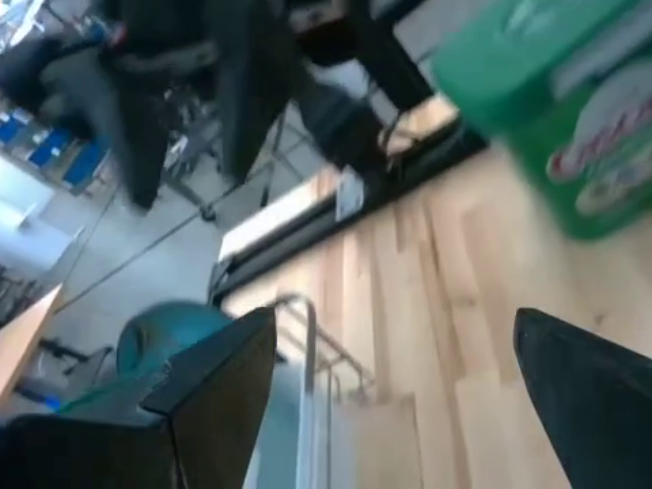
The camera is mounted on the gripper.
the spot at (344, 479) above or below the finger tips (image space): below
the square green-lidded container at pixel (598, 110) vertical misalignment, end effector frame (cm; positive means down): -4.2
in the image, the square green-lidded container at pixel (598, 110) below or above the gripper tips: above
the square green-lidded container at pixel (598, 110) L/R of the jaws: right
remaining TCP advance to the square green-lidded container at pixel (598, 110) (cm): 21.7
